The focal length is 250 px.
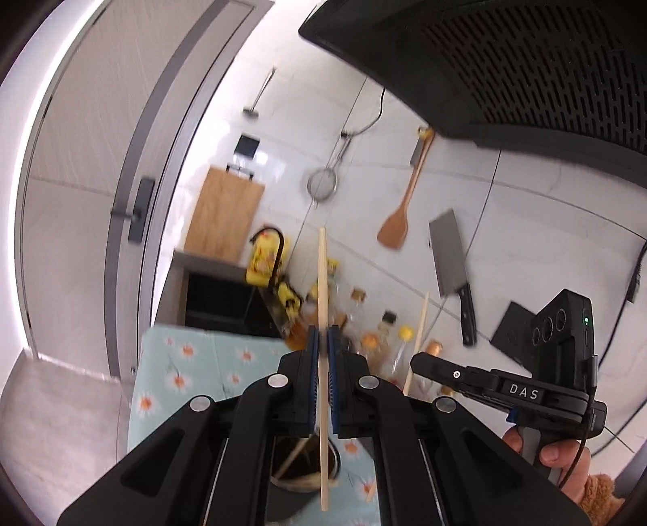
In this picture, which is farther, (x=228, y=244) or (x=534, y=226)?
(x=228, y=244)

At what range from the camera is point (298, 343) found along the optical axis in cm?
68.9

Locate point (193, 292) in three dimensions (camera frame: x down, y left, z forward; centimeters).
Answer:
(9.0, 54.2, 92.8)

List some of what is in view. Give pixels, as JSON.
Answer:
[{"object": "chopstick", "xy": [322, 283]}]

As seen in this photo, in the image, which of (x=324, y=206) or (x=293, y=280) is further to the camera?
(x=293, y=280)

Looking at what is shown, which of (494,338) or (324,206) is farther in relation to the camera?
(324,206)

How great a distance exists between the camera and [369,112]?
87.8cm

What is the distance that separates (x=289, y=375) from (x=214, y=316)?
104.8cm

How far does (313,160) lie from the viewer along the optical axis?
3.413 feet

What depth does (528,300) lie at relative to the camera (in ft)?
1.092

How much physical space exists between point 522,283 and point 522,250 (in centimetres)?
6.1

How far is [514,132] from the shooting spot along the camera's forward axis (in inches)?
12.91

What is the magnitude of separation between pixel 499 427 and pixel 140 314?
4.480 ft

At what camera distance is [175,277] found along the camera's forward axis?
0.798 m

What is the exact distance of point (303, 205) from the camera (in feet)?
3.634

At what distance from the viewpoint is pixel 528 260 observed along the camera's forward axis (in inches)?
13.60

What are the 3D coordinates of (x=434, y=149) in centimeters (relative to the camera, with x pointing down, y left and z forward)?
(-32.9, -29.4, 57.6)

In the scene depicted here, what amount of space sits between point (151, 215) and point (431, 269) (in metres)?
1.030
